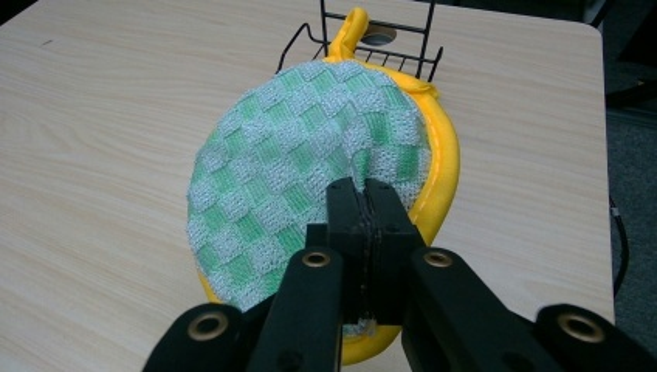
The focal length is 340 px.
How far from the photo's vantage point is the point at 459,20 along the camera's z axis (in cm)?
42.3

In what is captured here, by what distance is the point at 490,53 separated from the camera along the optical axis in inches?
15.16

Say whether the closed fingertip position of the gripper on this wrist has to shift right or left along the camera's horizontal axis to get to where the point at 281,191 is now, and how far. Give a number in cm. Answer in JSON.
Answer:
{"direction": "left", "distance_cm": 2.5}

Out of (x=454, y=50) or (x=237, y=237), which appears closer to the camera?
(x=237, y=237)

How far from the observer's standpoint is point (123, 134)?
1.185 feet

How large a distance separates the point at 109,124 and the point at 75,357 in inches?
9.38

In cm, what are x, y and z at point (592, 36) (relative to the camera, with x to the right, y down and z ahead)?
(30.8, -17.3, 38.8)

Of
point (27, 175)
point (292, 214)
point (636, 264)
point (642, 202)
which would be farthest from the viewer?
point (642, 202)

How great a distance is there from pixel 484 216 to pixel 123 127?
37.5cm

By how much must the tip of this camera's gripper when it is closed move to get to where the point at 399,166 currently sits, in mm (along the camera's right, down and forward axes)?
(15, -13, 3)

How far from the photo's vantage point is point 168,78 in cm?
40.7

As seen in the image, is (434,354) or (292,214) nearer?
(434,354)

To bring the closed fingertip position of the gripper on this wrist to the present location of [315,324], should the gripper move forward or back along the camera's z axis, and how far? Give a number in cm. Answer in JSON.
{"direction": "back", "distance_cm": 5.8}

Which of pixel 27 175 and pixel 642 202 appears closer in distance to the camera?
pixel 27 175

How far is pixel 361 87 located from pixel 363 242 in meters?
0.072

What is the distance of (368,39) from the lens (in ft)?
1.374

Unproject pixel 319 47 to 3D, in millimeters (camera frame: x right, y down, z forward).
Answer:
(-10, -171, 415)

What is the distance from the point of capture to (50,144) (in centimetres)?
36.2

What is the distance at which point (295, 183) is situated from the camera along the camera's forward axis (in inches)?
4.66

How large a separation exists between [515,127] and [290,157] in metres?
0.284

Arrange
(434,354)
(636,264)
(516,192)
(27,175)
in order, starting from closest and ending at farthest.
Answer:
(434,354), (516,192), (27,175), (636,264)

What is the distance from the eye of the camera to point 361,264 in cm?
7.9

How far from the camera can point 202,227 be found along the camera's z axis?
134mm

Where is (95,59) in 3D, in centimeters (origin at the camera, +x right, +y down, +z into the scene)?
(-30.7, -16.6, 44.0)

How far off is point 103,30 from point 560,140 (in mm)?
591

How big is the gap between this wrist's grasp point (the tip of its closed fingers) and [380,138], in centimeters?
2.5

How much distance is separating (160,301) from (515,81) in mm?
399
